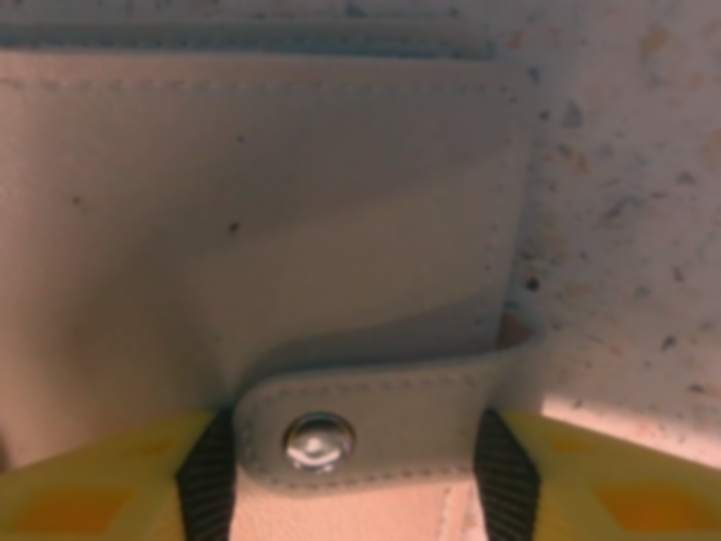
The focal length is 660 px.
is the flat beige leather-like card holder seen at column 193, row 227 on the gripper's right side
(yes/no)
no
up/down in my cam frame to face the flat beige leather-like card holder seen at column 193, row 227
up
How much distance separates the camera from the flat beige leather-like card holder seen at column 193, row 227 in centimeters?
8.0
